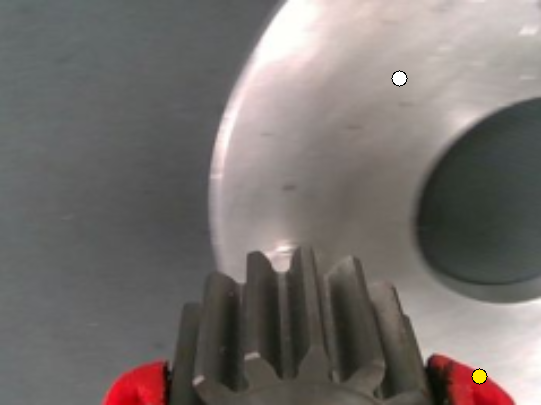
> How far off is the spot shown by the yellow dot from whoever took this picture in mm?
87mm.
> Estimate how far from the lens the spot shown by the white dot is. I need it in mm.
120mm.
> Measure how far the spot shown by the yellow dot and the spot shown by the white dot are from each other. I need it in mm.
59mm.
